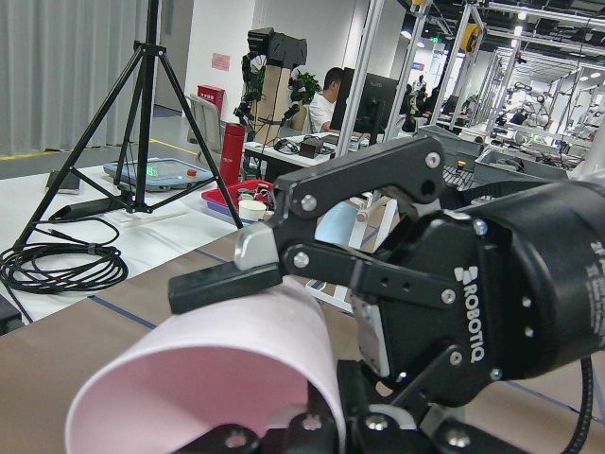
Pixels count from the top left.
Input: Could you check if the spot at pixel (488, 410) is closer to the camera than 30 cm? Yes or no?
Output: no
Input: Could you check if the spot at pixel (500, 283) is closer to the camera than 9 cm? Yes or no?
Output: no
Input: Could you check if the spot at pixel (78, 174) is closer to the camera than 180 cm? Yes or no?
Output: yes
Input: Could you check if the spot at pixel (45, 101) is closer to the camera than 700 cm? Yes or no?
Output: yes
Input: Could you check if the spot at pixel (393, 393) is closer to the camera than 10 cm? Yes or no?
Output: no
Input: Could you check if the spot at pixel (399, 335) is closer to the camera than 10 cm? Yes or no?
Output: no
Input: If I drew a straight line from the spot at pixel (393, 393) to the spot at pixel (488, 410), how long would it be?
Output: about 50.7 cm
